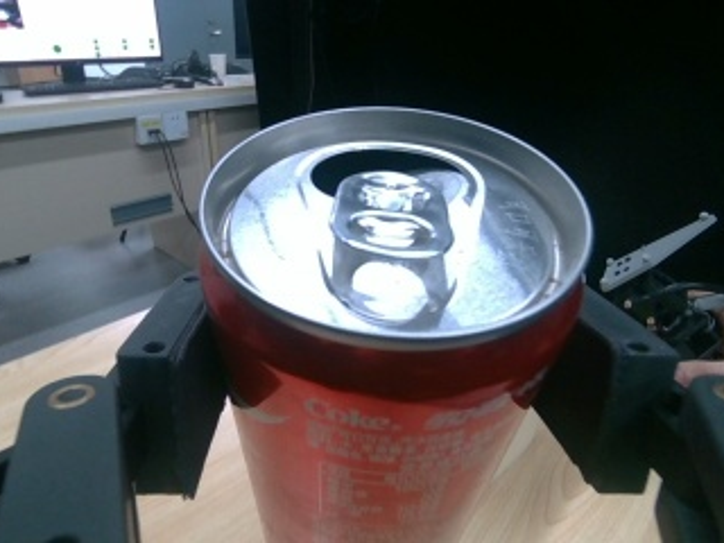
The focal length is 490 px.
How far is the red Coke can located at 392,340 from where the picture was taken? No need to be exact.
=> Roughly 2 inches.
